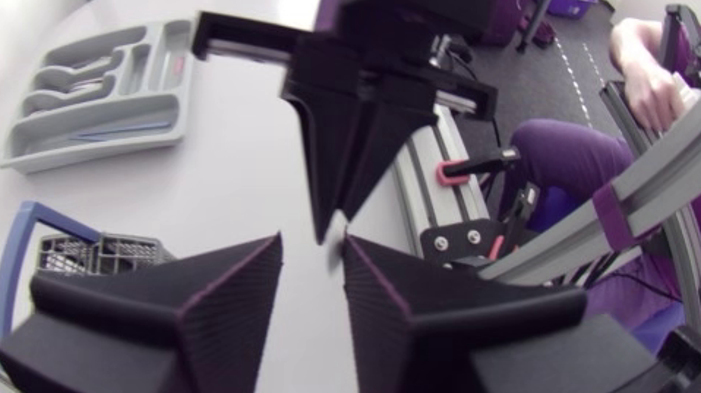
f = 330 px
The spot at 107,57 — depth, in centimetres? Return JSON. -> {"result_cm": 47.6}
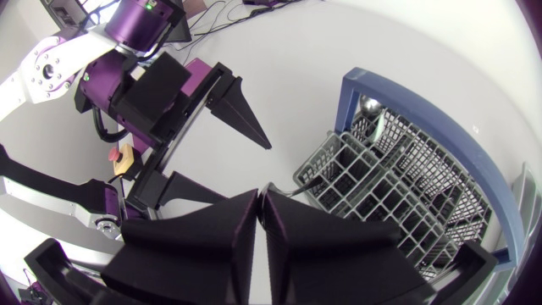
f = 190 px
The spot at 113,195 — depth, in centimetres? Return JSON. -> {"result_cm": 24.5}
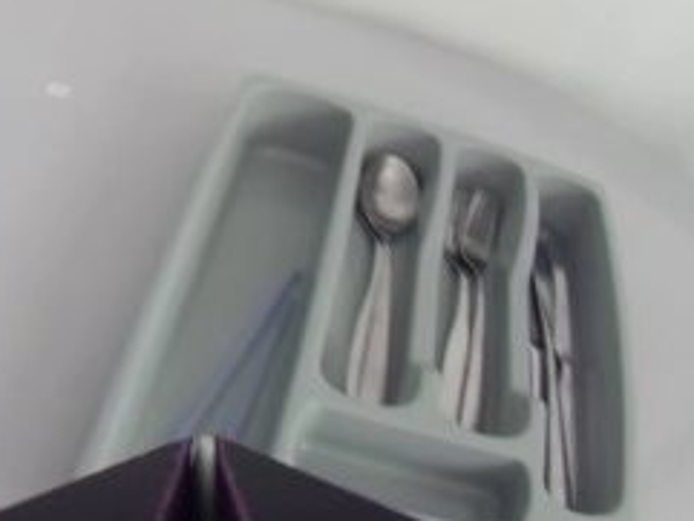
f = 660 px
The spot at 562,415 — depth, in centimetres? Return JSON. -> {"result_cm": 39.5}
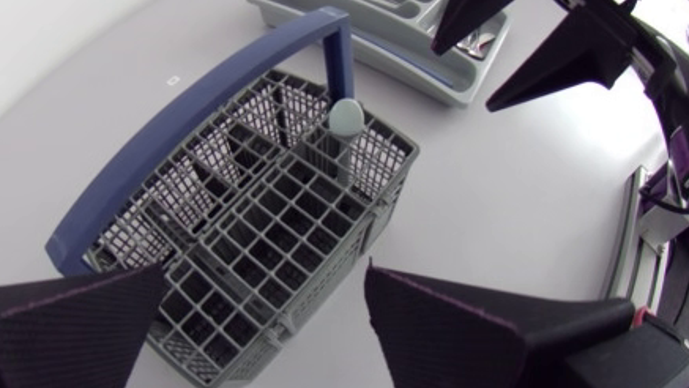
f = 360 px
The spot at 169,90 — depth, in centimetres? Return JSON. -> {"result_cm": 43.9}
